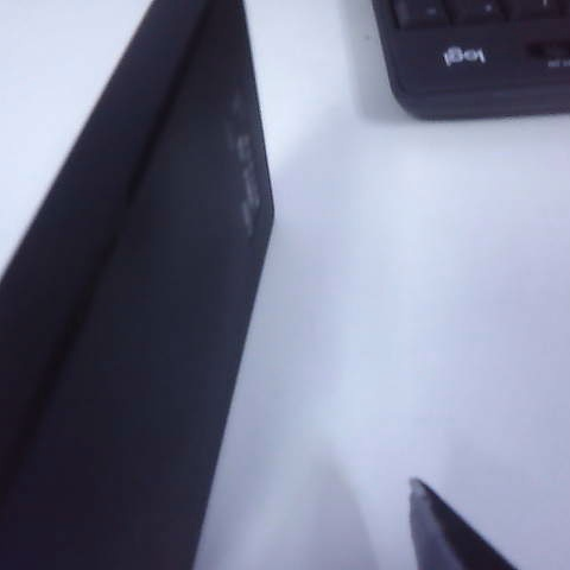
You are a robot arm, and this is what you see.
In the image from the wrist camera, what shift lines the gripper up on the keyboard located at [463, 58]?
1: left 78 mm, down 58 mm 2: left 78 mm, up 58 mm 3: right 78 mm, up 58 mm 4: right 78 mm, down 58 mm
3
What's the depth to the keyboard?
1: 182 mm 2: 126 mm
1
